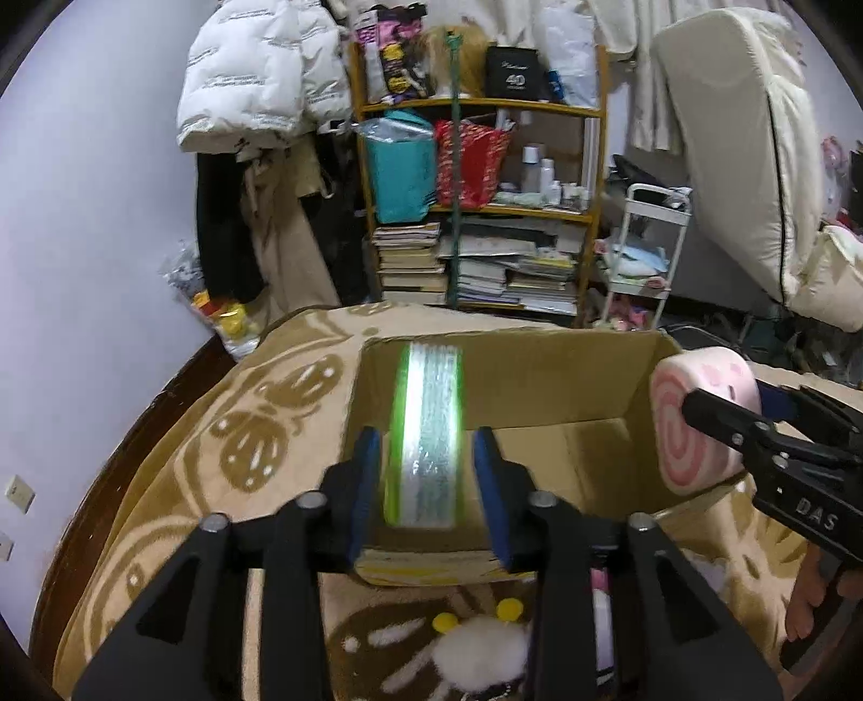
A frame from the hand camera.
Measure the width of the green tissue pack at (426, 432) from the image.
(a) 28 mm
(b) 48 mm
(a)
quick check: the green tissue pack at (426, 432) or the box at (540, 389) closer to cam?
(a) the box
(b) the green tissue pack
(b)
